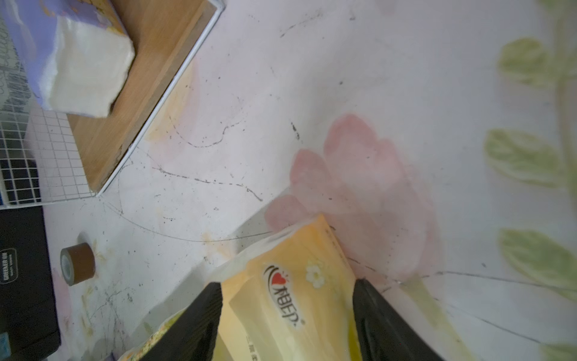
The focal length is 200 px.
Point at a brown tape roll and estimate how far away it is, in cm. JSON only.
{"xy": [77, 256], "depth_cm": 31.3}
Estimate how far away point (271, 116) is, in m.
0.153
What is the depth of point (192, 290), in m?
0.214
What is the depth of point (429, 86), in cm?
10.6
